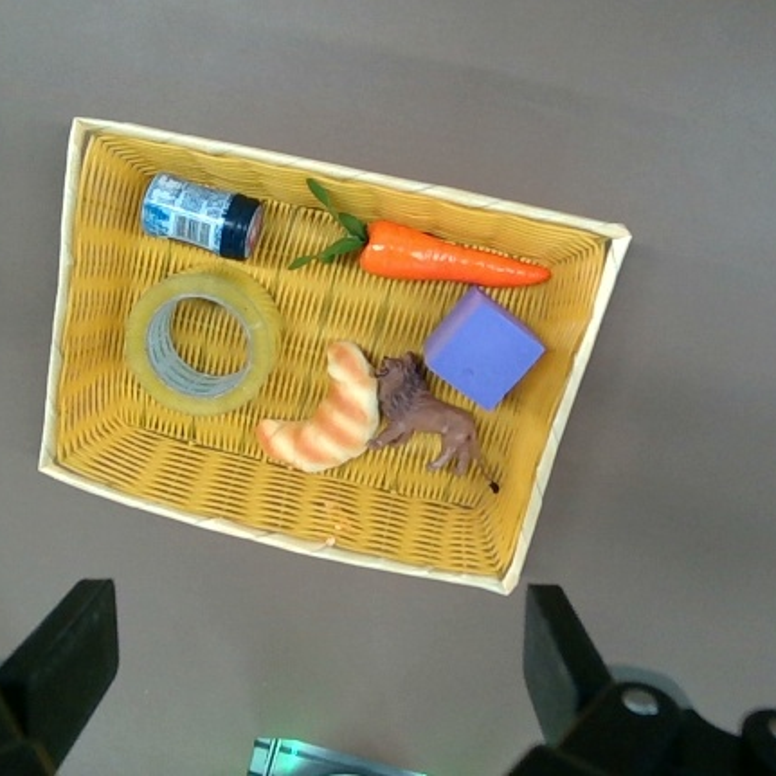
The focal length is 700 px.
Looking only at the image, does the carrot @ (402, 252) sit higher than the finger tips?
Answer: yes
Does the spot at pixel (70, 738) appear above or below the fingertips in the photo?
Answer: below
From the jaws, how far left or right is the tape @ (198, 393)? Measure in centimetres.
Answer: 12.1 cm to the left
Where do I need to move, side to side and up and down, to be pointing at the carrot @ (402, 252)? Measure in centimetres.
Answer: 3.5 cm to the right; 8.8 cm up
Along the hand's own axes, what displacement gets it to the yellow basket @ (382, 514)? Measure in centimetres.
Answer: 2.2 cm to the right; 12.4 cm down; 39.7 cm forward
